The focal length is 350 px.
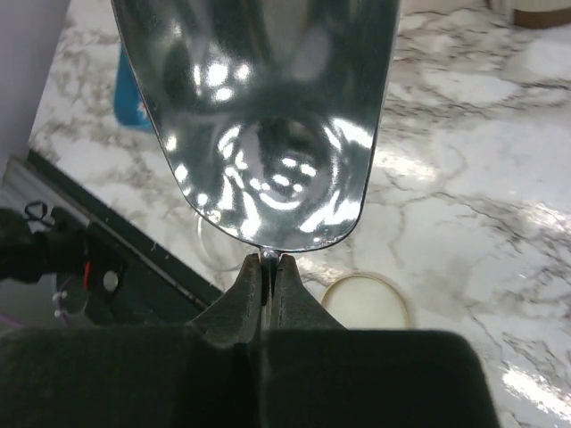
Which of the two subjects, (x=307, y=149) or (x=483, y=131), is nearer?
(x=307, y=149)

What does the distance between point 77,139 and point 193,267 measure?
1.062 ft

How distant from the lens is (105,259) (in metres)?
0.507

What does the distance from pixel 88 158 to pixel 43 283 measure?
235 mm

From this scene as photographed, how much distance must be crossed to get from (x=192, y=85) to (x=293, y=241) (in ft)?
0.197

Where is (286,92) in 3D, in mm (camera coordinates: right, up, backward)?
(0, 37, -105)

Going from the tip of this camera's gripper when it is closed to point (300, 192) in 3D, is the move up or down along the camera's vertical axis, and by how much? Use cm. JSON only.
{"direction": "up", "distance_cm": 2.8}

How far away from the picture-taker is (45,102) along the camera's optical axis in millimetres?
620

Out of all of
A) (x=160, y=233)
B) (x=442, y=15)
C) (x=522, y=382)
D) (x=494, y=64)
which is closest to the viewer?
(x=522, y=382)

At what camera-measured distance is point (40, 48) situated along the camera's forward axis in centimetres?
61.6

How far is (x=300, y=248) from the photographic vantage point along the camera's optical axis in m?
0.125

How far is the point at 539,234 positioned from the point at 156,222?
1.381ft

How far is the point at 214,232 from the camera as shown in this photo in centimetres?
42.0

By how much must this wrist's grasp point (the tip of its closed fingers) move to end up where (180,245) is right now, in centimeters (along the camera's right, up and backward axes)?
(-13.0, -1.8, -29.6)

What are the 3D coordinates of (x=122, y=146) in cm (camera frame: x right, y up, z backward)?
(-24.2, 10.1, -51.0)

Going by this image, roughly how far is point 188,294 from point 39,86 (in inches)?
20.27

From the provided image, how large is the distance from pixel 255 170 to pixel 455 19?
0.963ft

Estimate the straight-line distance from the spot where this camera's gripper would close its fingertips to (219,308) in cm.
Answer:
6.2

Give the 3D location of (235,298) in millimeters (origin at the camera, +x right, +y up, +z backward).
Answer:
(-14, -22, -94)

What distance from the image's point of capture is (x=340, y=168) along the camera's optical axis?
0.378 ft

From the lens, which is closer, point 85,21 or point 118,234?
point 118,234

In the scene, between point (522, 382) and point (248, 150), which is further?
point (522, 382)

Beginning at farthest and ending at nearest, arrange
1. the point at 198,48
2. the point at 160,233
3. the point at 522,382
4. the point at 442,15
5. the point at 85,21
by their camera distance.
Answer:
the point at 85,21, the point at 160,233, the point at 442,15, the point at 522,382, the point at 198,48

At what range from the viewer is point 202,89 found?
0.343 feet

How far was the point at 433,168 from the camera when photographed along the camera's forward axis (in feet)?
1.011

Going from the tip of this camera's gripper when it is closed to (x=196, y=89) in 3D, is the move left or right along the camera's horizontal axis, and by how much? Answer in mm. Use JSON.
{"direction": "left", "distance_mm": 21}

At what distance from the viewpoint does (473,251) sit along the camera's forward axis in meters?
0.290
